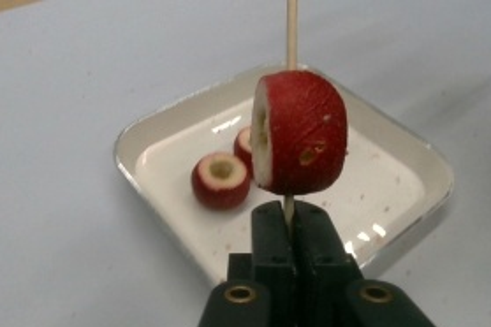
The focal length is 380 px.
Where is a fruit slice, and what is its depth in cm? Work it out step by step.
Position in the image: (300, 115)
Edge pixels: (299, 71), (299, 194)
Apparent size = 194 − 71 = 123 px
Physical size ≈ 2.5 cm
Depth = focal length × physical size ÷ apparent size = 380 × 2.5 ÷ 123 = 7.7 cm
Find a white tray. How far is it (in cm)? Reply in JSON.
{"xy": [393, 185], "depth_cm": 22.2}
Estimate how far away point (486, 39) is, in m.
0.330
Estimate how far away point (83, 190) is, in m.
0.218
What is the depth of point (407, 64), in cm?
30.4
